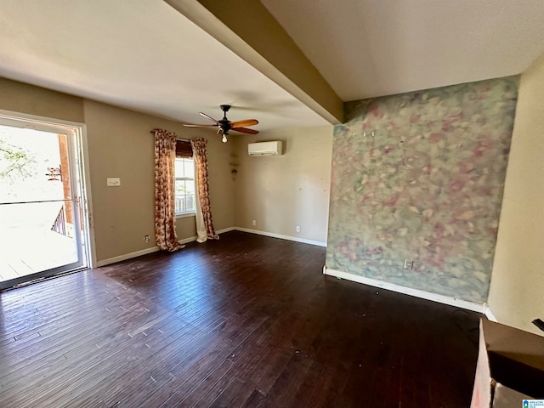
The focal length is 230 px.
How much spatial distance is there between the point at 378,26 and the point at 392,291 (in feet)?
9.39

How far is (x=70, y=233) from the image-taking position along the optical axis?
12.2 feet

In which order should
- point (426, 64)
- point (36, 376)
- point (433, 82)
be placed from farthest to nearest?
point (433, 82)
point (426, 64)
point (36, 376)

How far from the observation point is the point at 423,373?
169cm

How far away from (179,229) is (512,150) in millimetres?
5149

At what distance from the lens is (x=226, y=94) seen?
2.81m

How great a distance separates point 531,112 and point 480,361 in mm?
2110

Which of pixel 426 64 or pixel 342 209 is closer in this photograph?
pixel 426 64

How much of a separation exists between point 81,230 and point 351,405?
13.3 feet

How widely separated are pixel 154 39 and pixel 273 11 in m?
0.93

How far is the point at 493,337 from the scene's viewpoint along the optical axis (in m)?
1.08

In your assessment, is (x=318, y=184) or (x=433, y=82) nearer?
(x=433, y=82)

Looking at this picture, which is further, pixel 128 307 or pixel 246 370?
pixel 128 307

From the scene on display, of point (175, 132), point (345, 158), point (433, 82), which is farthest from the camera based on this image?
point (175, 132)

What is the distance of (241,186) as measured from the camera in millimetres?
5930

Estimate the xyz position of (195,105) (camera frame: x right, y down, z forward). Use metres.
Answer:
(-1.13, -1.44, 3.30)

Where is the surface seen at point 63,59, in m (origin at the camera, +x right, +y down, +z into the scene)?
(-1.90, -1.31, 2.05)

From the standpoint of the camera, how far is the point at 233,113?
3.62 meters

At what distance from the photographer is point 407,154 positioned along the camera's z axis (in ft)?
8.97

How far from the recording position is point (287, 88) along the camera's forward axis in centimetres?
196

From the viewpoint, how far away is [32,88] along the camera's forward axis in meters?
2.77

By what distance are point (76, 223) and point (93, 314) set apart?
1.77m

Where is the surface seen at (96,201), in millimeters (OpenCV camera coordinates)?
(-2702, -33, 3469)
